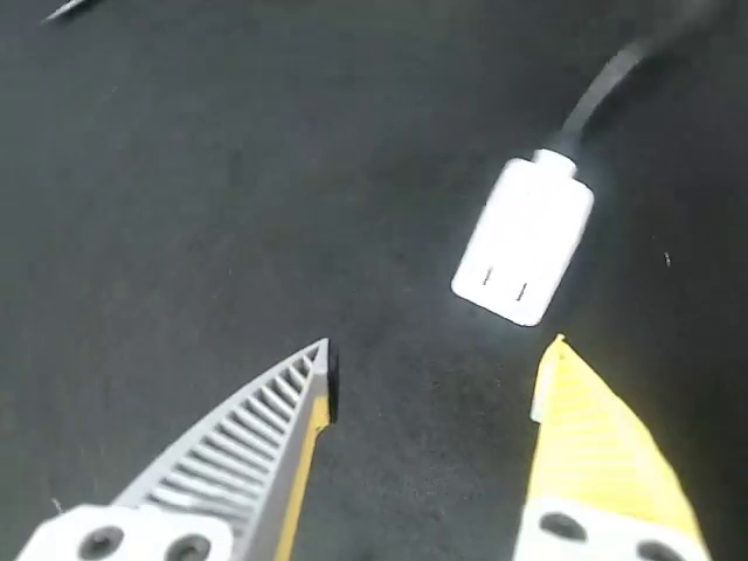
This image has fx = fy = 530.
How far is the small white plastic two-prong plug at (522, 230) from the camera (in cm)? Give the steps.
Physical size ≈ 3.1 cm
Edges: (483, 212), (572, 254)
Size in pixels = √((572 - 483)² + (254 - 212)²) = 98 px
Depth = focal length · physical size / size in pixels = 530 · 3.1 / 98 = 16.8 cm
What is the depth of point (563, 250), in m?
0.171
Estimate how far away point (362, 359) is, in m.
0.196
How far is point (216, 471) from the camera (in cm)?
8.6
